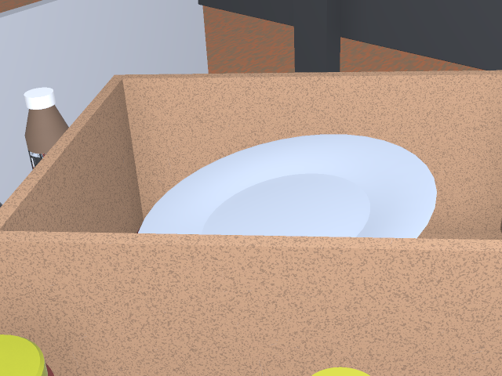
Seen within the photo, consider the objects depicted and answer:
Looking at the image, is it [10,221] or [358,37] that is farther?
[358,37]

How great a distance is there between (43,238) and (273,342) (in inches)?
6.10

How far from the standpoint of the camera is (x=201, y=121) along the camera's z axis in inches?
26.31

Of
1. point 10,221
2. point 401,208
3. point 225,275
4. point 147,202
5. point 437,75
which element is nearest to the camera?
point 225,275

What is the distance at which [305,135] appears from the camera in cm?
66.3

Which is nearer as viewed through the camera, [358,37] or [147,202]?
[147,202]

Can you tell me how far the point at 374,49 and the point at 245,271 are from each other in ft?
10.33

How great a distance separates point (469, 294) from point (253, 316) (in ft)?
0.42

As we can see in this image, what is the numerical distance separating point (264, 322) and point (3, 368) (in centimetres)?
15.5

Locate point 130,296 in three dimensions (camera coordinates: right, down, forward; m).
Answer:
(-0.074, 0.067, 0.413)

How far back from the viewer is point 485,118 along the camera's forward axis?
634 millimetres

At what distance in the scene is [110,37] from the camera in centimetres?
97.3

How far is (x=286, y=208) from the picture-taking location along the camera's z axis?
0.56m

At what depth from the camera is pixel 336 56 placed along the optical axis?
82.8 centimetres

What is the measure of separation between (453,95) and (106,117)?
0.32m

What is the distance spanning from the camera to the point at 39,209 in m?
0.47

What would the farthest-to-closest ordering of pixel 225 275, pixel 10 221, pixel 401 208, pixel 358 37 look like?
pixel 358 37 → pixel 401 208 → pixel 10 221 → pixel 225 275

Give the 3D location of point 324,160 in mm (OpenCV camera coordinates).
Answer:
(66, -24, 605)

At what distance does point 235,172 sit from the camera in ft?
2.04

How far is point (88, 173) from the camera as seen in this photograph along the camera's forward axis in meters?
0.57

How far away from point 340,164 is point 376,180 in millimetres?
47

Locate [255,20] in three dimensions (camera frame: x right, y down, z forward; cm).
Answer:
(2.6, -99.9, 399.4)
